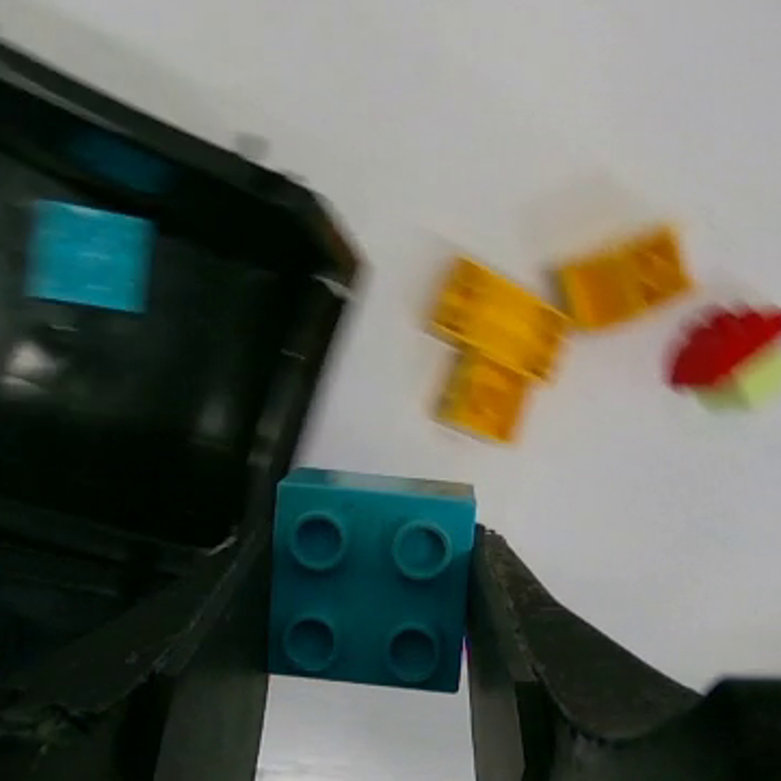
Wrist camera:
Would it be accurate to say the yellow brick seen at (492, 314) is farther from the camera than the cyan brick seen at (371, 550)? yes
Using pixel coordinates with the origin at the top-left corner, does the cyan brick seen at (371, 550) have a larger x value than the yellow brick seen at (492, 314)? no
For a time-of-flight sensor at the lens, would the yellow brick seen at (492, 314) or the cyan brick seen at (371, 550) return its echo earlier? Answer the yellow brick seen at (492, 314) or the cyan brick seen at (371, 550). the cyan brick
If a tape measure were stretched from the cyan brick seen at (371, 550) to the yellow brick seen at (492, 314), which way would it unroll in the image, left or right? right
